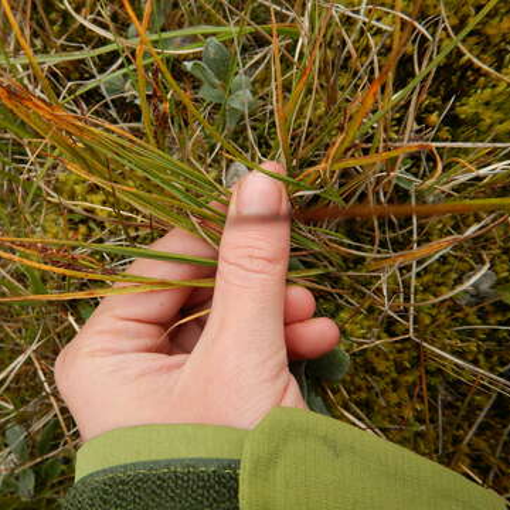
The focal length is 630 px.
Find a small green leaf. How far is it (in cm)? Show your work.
Location: (217, 58)
Edges: (210, 37), (224, 81)
Apparent size = √((224 - 210)² + (81 - 37)²) = 46 px
Actual size ≈ 1.6 cm
Depth = focal length · actual size / apparent size = 630 · 1.6 / 46 = 21.9 cm
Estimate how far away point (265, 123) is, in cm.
23.3
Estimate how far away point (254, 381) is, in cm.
18.0
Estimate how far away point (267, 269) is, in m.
0.18
